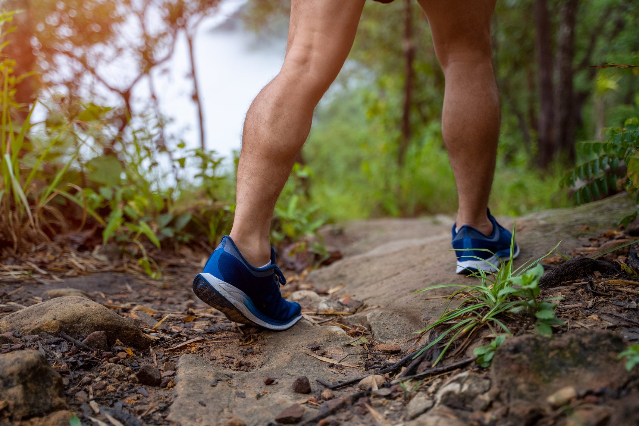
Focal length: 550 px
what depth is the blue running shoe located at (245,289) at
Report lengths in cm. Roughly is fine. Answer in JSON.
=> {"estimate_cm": 123}
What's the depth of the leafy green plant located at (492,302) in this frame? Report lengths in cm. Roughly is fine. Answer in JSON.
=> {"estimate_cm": 108}
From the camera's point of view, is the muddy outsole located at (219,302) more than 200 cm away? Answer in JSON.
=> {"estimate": false}
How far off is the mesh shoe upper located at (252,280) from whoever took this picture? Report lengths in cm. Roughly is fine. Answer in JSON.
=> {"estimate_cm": 122}
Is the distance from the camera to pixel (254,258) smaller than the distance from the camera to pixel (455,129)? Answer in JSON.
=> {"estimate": true}
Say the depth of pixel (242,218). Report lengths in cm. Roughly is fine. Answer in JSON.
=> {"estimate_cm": 121}
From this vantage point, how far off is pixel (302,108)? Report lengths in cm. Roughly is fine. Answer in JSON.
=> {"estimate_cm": 120}
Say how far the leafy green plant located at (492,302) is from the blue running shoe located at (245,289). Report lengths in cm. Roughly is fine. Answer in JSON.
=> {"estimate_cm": 53}
